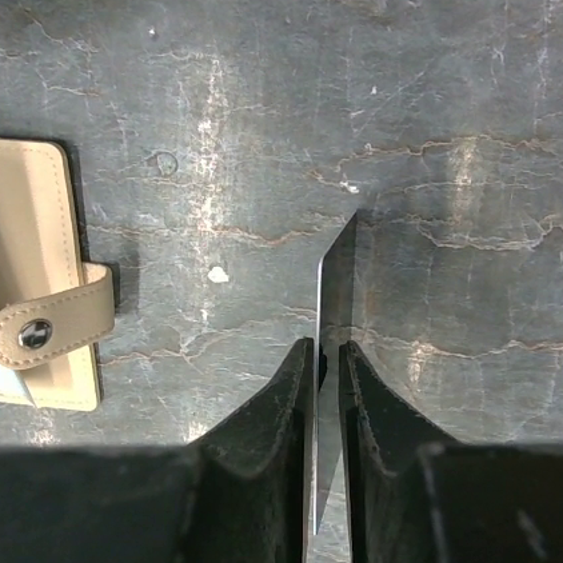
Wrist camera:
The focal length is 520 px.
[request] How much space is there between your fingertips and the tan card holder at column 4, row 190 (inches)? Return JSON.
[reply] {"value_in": 5.0}
